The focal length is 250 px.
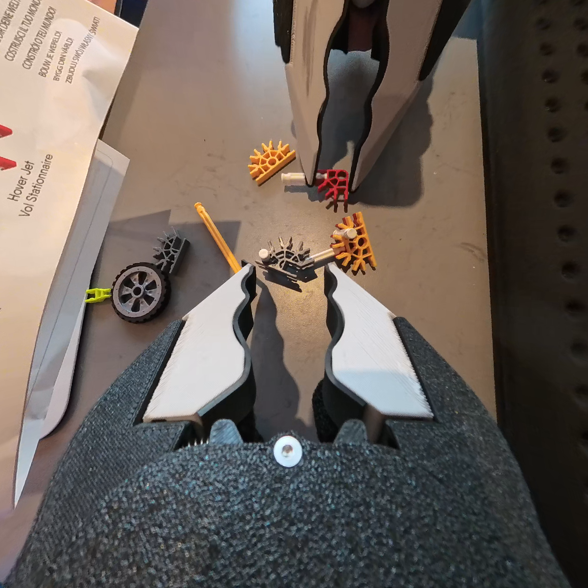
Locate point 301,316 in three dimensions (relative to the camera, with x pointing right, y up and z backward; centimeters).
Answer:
(0.5, -1.6, -17.2)

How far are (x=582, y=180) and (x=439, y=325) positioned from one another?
116mm

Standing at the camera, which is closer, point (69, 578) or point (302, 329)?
point (69, 578)

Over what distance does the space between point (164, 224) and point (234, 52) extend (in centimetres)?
16.9

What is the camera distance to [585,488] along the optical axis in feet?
0.387

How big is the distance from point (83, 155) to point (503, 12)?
11.17 inches

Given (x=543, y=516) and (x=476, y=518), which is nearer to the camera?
(x=476, y=518)

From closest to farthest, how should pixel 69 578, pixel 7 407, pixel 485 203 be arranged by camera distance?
1. pixel 69 578
2. pixel 7 407
3. pixel 485 203

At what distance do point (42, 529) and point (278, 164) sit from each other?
20.4cm

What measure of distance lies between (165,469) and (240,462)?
0.015 m

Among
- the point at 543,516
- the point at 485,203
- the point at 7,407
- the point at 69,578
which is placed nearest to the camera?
the point at 69,578

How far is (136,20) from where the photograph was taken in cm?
24.2

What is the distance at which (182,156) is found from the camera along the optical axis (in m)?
0.207

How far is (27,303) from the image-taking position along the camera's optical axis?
69 millimetres

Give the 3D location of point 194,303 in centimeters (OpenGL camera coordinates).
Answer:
(-7.3, -0.7, -18.2)

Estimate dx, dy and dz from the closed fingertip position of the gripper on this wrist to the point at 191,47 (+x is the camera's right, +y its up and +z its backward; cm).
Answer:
(-9.4, 21.1, -7.6)

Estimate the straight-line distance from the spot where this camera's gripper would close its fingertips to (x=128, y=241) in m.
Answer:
0.143

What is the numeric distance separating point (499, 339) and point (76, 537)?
0.193 metres

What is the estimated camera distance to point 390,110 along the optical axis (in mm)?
137

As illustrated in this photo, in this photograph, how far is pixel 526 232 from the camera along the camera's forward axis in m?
0.145

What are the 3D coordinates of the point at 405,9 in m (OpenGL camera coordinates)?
(0.052, 0.133, -0.115)

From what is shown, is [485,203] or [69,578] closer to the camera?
[69,578]

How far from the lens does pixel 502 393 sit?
5.70 inches

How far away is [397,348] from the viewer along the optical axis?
8.0 cm

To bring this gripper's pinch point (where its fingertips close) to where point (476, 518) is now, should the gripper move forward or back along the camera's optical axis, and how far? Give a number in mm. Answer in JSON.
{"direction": "back", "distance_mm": 109}

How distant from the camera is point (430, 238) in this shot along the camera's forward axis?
0.561 feet

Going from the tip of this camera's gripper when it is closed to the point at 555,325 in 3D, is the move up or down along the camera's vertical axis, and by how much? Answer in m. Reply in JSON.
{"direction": "down", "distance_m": 0.032}
